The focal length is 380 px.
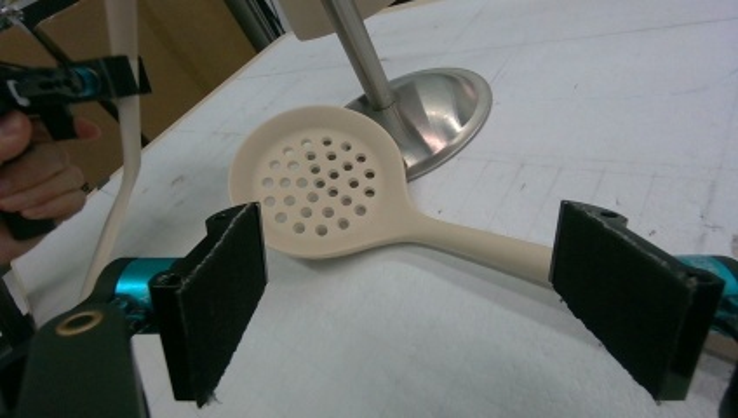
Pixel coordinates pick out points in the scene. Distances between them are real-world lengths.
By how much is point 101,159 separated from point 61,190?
1.742 meters

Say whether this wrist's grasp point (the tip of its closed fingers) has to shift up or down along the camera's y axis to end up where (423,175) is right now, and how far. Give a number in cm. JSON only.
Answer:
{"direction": "up", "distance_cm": 2.9}

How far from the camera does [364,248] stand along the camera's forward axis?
19.7cm

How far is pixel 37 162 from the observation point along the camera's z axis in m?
0.241

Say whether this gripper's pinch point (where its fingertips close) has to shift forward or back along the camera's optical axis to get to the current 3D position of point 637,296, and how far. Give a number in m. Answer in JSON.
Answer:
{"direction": "back", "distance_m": 0.041}

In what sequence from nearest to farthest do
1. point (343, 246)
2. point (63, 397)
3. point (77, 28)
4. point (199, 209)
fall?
point (63, 397)
point (343, 246)
point (199, 209)
point (77, 28)

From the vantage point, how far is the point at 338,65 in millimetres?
432

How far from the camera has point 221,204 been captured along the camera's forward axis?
316mm

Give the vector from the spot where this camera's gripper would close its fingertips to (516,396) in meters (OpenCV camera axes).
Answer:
(0.041, 0.055, 0.015)

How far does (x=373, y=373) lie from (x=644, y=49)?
0.239 m

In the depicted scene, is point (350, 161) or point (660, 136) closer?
point (660, 136)

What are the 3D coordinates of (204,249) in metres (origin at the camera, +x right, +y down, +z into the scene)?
(-0.033, 0.008, 0.075)

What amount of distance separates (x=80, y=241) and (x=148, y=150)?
173mm

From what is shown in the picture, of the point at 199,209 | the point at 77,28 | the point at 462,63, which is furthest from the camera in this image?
the point at 77,28

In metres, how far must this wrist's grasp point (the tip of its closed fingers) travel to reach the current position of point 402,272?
0.076

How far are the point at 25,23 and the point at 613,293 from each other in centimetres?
222.0

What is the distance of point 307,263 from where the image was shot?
0.219 m

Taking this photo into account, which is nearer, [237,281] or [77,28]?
[237,281]

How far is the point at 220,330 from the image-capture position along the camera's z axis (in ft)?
0.247

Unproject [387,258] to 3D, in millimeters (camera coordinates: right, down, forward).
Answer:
(10, 25, 195)

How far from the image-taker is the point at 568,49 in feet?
0.840

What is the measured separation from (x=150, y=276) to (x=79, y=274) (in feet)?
1.170

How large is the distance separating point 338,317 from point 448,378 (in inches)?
2.42

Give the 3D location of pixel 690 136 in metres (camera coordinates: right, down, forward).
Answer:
(0.145, -0.033, 0.169)

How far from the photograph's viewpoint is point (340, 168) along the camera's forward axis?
231 mm

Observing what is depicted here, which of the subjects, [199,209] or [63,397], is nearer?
[63,397]

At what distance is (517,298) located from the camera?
0.150m
